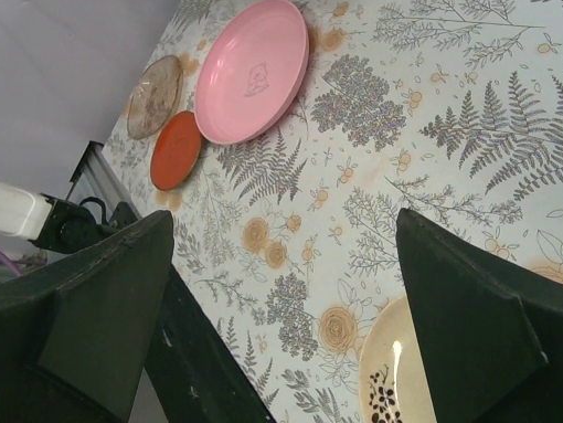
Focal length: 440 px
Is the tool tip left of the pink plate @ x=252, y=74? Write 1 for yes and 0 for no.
0
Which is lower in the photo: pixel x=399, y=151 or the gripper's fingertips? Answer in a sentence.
In the photo, the gripper's fingertips appear lower than pixel x=399, y=151.
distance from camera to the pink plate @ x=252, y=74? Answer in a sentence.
The image puts the pink plate @ x=252, y=74 at a depth of 22.5 inches.
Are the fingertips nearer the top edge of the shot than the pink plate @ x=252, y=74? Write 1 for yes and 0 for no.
0.
